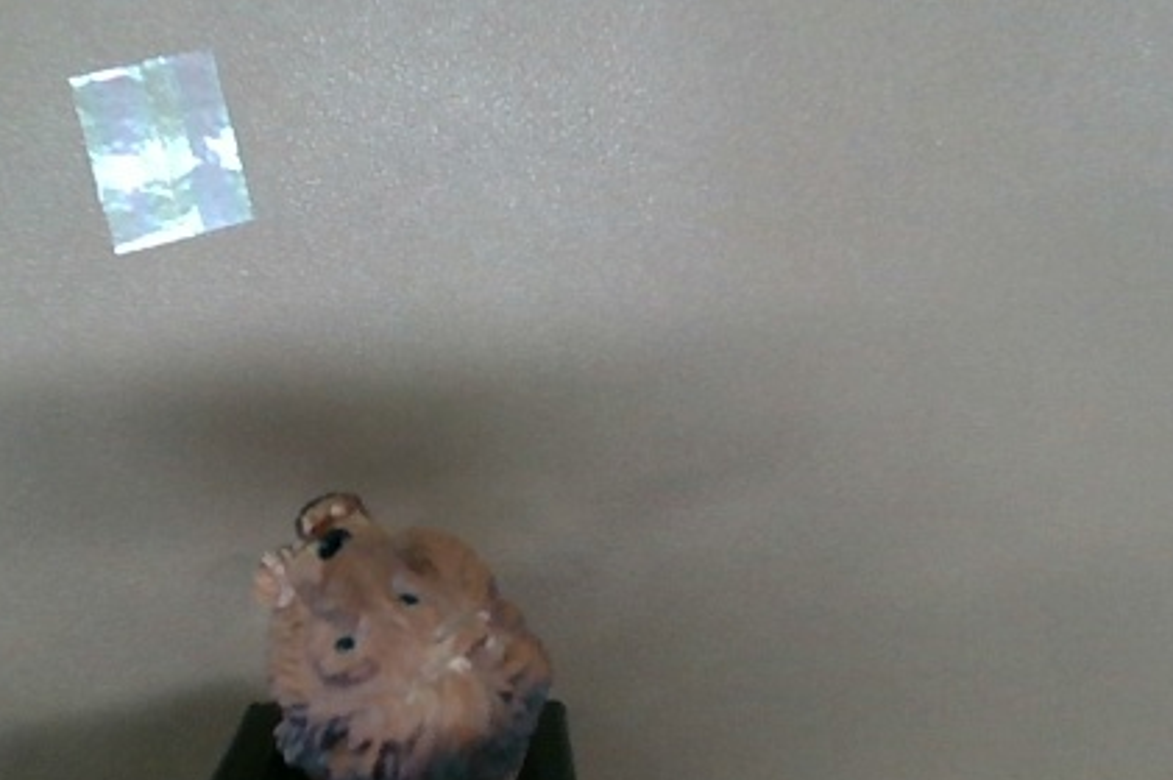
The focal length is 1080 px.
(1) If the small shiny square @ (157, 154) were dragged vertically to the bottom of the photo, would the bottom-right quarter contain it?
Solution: No.
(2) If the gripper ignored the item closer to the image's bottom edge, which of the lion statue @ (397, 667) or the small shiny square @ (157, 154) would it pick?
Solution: The small shiny square.
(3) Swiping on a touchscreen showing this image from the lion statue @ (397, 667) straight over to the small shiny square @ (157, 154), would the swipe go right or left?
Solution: Left.
